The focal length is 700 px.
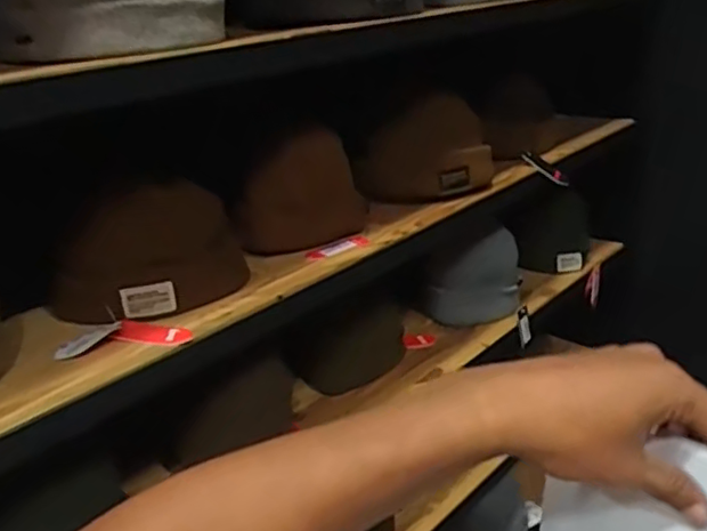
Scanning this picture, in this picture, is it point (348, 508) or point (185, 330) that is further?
point (185, 330)

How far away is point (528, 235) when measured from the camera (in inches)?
42.09

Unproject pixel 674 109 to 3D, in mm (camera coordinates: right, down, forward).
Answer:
(533, -259, 1165)

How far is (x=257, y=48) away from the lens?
2.061 feet

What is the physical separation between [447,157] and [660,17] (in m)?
0.489

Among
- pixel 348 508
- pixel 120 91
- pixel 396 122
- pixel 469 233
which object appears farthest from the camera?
pixel 469 233

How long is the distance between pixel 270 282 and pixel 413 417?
348 mm

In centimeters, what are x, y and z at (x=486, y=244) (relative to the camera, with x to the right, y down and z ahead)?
(19.1, -3.0, 101.2)

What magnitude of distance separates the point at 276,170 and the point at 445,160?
0.830 feet

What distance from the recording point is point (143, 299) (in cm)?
61.0

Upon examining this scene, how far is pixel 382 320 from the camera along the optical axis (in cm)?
91.1

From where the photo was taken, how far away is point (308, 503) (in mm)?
337

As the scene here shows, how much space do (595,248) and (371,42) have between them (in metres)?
0.654

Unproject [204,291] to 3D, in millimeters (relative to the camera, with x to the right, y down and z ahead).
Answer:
(-137, 24, 650)

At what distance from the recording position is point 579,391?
35.3 cm

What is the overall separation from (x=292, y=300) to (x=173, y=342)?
13.0 centimetres

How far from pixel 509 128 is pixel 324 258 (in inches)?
16.04

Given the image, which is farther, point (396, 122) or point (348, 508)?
point (396, 122)

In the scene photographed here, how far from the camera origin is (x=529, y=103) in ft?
3.277

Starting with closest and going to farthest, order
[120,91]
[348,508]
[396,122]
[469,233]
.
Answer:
[348,508]
[120,91]
[396,122]
[469,233]

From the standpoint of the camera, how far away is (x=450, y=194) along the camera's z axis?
841 mm

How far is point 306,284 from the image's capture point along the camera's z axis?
2.251 feet

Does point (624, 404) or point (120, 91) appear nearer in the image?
point (624, 404)
